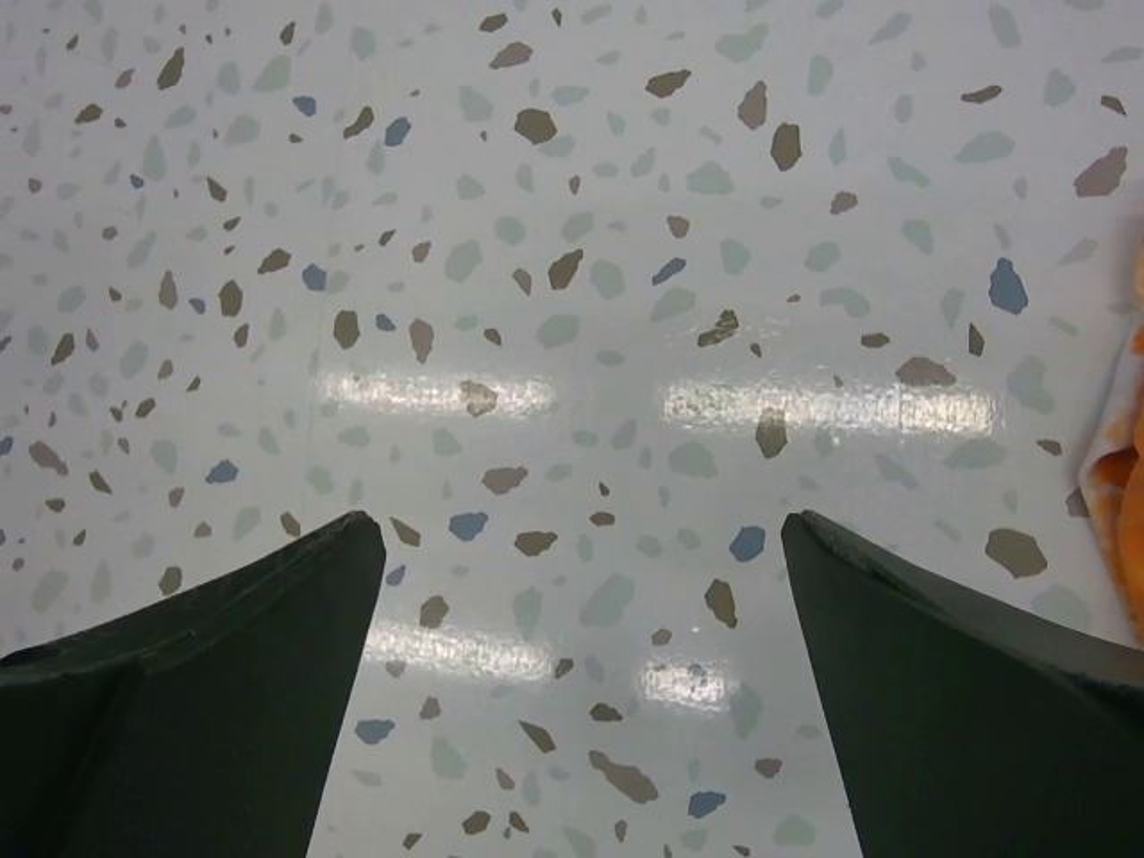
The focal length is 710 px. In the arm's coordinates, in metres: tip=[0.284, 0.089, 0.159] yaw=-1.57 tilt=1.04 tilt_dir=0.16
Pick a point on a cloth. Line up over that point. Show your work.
Cloth: at (1110, 469)
Where the gripper would land: (679, 533)
Offset right in the image ≈ 0.152 m
Offset up in the image ≈ 0.021 m
Image right, in the arm's axes = (cos(yaw), sin(yaw)) = (cos(-1.57), sin(-1.57)) = (0.001, -1.000)
Image up, in the arm's axes = (-sin(yaw), cos(yaw)) = (1.000, 0.001)
Move = offset right · image right + offset up · image up = 0.152 · (0.001, -1.000) + 0.021 · (1.000, 0.001) = (0.021, -0.152) m
Goal = tip + move = (0.284, 0.089) + (0.021, -0.152) = (0.305, -0.063) m
Distance to move = √(0.021² + (-0.152)²) = 0.153 m
Lined up before the move (within 0.02 m)? 0.153 ≥ 0.02, so no
